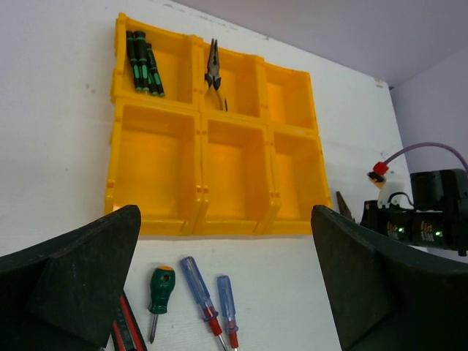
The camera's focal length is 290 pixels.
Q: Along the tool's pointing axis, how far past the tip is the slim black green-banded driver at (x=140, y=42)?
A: Roughly 15.0 inches.
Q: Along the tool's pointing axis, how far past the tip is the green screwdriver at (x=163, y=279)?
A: Roughly 2.1 inches.
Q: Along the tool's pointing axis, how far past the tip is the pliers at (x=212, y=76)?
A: Roughly 14.9 inches.
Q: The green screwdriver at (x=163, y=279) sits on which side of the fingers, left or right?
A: That's left.
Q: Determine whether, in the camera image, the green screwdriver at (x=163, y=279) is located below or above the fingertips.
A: The green screwdriver at (x=163, y=279) appears below the fingertips in the camera image.
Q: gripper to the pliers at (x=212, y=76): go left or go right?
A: Hmm, left.
